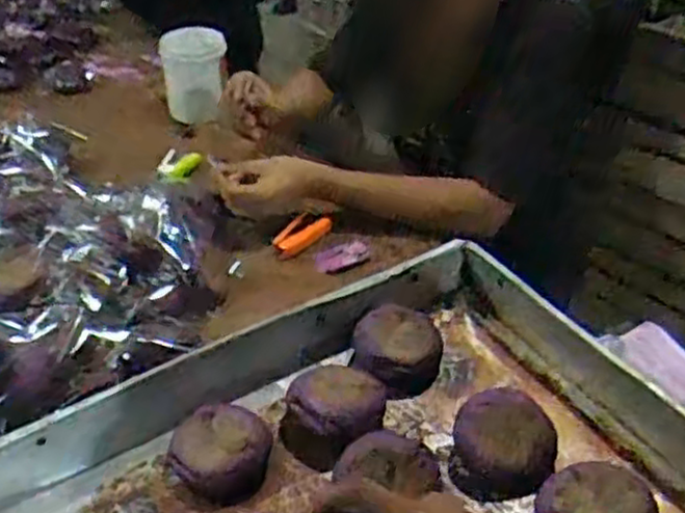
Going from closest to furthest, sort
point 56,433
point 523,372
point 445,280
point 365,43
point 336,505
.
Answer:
point 336,505 < point 56,433 < point 523,372 < point 445,280 < point 365,43

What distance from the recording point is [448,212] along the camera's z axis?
114.9 cm

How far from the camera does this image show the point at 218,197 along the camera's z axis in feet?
3.67

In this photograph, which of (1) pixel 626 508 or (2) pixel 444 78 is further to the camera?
(2) pixel 444 78

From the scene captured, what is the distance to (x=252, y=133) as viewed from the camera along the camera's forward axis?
3.622 ft

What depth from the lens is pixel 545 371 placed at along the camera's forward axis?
73.6 centimetres

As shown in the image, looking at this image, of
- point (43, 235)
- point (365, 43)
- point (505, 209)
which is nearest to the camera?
point (43, 235)

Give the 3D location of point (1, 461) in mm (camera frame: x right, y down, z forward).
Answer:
(-284, 171, 646)

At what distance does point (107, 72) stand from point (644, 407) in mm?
1213

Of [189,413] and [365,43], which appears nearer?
[189,413]

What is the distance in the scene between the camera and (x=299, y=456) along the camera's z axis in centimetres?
68.4

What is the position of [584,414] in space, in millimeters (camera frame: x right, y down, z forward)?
(214, 140, 696)

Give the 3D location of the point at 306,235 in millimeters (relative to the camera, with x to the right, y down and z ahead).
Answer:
(-49, -28, 1086)

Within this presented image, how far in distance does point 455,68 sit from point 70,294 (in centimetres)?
85.3

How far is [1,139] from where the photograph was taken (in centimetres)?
118.8

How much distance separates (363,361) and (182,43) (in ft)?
2.66

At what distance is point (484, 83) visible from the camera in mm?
1471

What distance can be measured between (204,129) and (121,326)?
0.61 m

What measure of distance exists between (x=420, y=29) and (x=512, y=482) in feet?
3.00

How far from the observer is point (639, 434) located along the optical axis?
0.67 m

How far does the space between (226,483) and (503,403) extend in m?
0.24

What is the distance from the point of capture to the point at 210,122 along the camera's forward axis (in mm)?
1397
